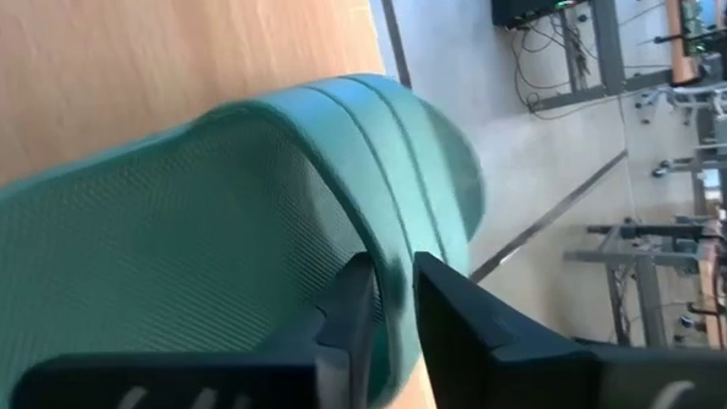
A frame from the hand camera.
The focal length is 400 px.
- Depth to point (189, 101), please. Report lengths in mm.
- 149 millimeters.
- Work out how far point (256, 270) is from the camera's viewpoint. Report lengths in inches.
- 5.1 inches or so.
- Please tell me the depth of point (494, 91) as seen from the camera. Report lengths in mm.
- Approximately 2194 millimeters.
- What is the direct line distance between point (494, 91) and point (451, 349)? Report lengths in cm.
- About 232.8 centimeters, straight-line.
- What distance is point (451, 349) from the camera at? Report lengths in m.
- That's 0.076 meters.
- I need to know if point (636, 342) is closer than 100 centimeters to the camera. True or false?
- false
